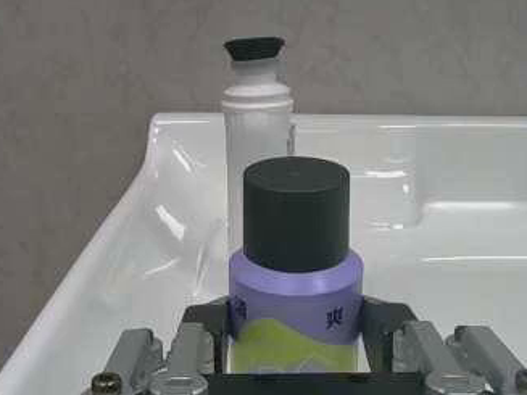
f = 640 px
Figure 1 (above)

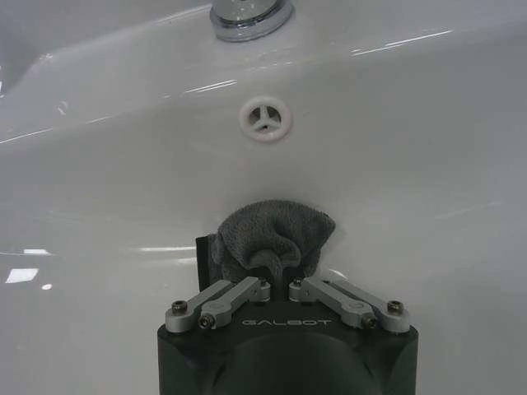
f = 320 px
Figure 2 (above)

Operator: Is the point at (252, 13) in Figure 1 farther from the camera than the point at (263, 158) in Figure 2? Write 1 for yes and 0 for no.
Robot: 1
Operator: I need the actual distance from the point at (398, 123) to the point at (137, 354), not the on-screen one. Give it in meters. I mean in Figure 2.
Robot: 0.231
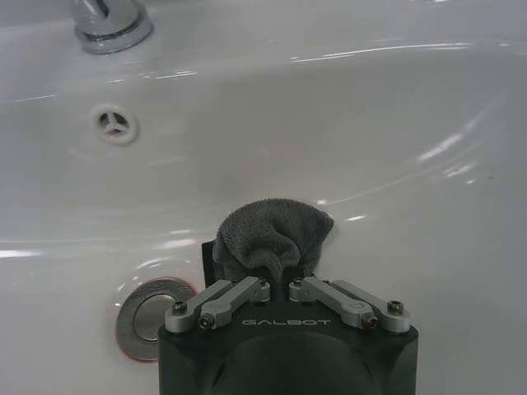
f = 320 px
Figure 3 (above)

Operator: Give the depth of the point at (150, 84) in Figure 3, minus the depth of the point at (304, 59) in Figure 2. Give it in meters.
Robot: 0.035
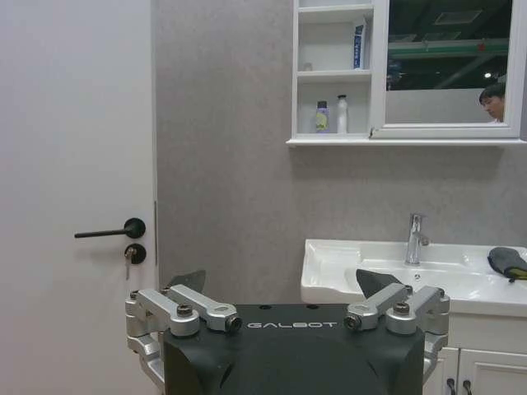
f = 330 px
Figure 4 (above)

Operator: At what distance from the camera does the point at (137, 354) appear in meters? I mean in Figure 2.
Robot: 0.226
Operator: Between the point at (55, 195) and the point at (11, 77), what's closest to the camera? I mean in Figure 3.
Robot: point at (11, 77)
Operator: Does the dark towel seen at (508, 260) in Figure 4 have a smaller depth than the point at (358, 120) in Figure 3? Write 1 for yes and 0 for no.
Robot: 0
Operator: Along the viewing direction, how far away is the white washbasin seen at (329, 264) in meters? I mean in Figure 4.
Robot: 1.175
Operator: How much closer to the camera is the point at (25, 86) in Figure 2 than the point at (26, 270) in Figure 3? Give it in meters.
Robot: 0.042
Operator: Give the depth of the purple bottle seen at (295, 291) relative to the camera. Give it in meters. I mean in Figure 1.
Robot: 0.186
